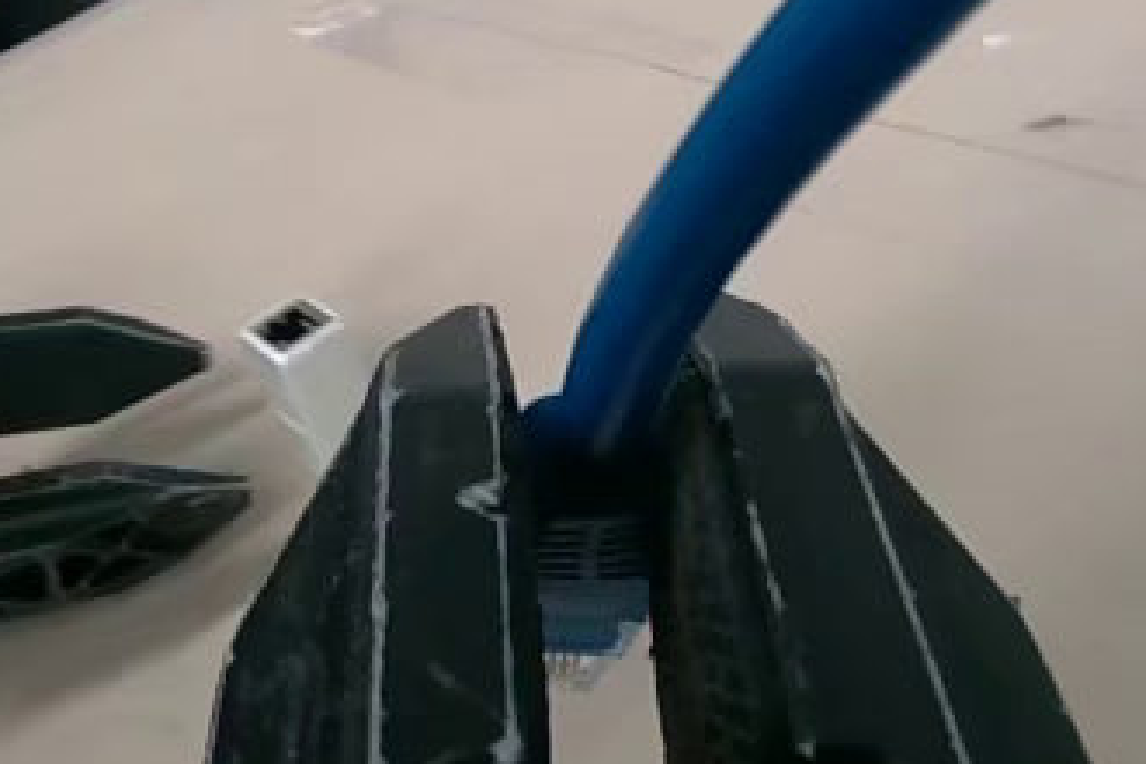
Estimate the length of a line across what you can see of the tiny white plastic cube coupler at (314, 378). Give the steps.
Actual size ≈ 1.8 cm
Opposite edges: (276, 403), (358, 351)
Size in the image = √((358 − 276)² + (403 − 351)²) = 97 px
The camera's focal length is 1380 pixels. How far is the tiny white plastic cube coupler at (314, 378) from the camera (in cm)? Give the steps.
Depth = focal length × actual size ÷ size in the image = 1380 × 1.8 ÷ 97 = 25.6 cm
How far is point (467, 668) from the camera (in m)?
0.060
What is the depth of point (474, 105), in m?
0.412
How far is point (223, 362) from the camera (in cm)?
31.8
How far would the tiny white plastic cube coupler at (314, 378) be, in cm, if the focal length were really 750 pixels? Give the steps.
Depth = focal length × actual size ÷ size in the image = 750 × 1.8 ÷ 97 = 13.9 cm
